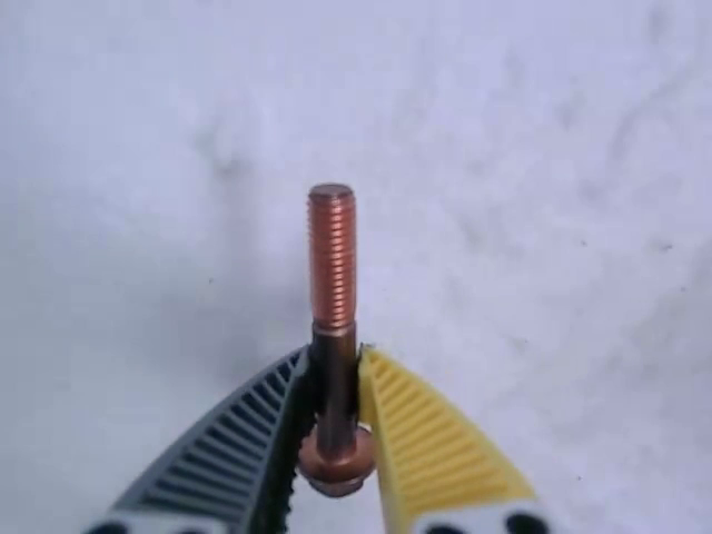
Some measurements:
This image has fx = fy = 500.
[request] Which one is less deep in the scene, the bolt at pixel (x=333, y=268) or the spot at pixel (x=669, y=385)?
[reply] The bolt at pixel (x=333, y=268) is the nearer one.
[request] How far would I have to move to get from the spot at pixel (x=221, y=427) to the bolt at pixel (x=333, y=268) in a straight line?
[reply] Estimated: 4 centimetres.
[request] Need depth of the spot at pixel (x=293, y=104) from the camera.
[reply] 11 centimetres from the camera.
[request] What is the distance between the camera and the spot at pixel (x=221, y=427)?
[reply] Roughly 10 centimetres.
